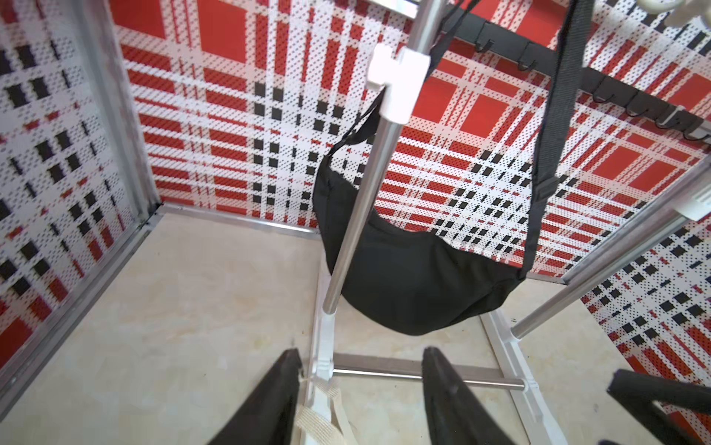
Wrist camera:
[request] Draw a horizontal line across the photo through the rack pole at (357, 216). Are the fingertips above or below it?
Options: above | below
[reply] below
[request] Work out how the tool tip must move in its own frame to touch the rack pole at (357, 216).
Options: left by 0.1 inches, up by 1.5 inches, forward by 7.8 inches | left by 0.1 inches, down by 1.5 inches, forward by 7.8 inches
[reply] left by 0.1 inches, down by 1.5 inches, forward by 7.8 inches
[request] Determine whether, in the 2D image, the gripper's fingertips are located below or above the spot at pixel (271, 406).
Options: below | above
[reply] above
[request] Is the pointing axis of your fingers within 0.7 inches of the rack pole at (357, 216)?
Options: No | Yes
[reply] No
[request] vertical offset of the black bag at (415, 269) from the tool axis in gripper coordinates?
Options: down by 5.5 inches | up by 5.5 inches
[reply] down by 5.5 inches
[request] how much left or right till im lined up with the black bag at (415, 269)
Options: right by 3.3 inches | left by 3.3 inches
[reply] right by 3.3 inches
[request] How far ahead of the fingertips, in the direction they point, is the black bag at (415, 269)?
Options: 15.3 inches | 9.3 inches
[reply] 9.3 inches
